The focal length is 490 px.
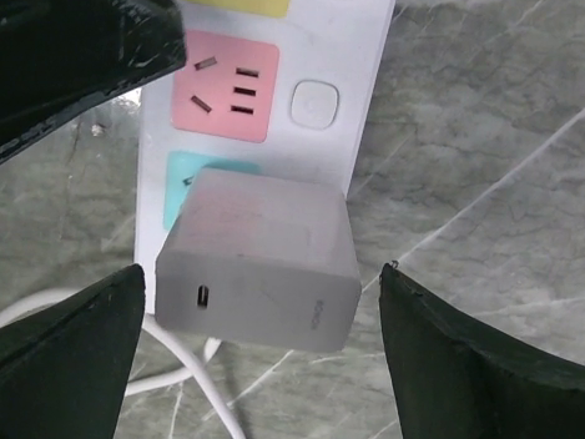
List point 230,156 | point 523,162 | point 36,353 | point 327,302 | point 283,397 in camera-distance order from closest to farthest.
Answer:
point 36,353, point 327,302, point 230,156, point 523,162, point 283,397

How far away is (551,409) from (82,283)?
0.228m

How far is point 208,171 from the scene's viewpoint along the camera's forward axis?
0.171 metres

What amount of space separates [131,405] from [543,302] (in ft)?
0.743

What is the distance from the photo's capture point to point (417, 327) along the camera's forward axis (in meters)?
0.108

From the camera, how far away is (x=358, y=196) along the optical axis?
21.3 centimetres

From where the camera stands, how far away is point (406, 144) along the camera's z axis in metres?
0.202

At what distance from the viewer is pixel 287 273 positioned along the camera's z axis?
0.130 meters

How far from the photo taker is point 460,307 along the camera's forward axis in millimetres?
238

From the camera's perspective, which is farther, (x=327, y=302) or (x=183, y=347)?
(x=183, y=347)

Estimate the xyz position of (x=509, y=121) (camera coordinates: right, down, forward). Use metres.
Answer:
(0.086, -0.039, 0.196)

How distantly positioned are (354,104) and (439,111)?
1.92 inches

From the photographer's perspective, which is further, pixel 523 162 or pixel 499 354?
pixel 523 162

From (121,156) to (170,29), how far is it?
0.107 meters

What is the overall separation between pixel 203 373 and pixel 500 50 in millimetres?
194

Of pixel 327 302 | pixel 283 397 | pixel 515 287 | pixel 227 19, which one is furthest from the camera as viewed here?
pixel 283 397

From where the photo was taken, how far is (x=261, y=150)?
17.3 cm

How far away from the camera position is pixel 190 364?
0.789ft

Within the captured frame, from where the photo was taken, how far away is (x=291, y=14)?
0.153m

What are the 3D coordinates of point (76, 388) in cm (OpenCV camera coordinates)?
(-4.5, 3.5, 10.0)

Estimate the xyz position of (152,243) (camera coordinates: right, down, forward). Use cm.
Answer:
(-5.5, 1.0, 19.2)

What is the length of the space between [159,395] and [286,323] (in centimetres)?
17.1

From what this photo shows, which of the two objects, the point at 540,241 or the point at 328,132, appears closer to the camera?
the point at 328,132
